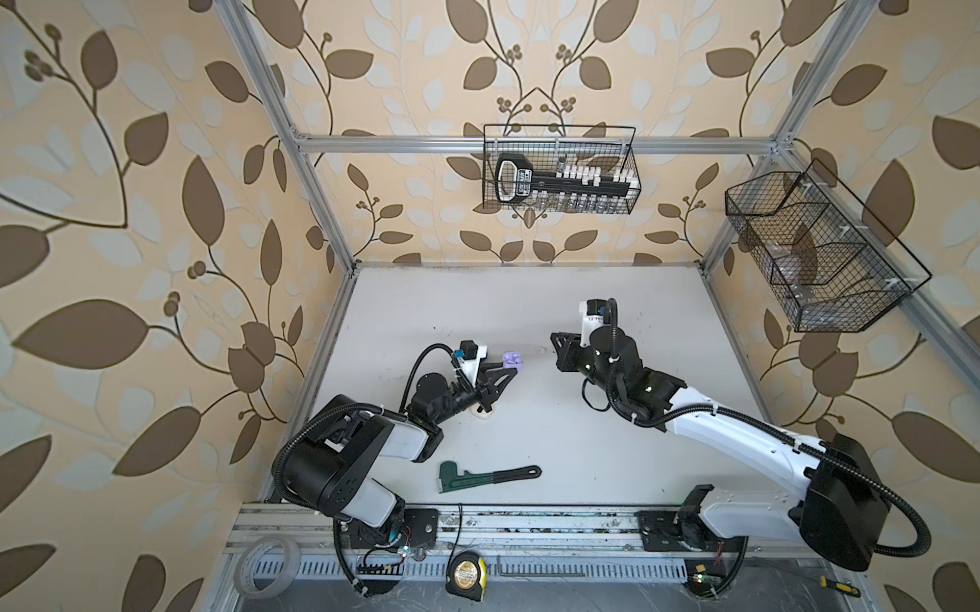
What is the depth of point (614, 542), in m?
0.741
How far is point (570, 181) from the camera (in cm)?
84.7
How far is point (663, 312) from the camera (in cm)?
110.5
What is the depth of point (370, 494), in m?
0.556
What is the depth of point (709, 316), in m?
1.108
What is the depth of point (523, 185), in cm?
86.1
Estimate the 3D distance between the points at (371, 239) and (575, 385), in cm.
81.6
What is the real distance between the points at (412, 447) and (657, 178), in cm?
90.2
